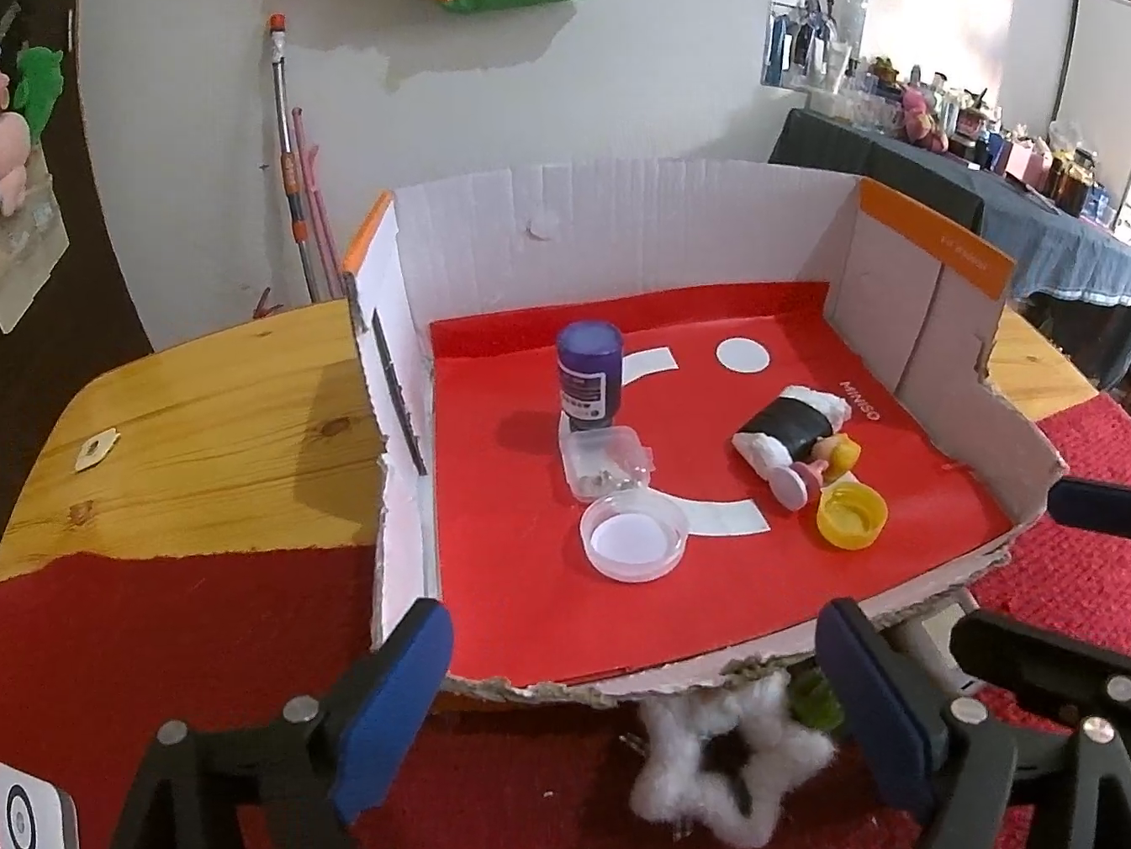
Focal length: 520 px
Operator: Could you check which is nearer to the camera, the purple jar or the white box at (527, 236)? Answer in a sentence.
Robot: Of the purple jar and the white box at (527, 236), the one in front from the camera's view is the purple jar.
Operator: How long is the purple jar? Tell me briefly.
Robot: The estimated length of the purple jar is 46 millimeters.
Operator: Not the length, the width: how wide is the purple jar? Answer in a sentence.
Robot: To grasp the purple jar, the gripper must open about 26 millimeters.
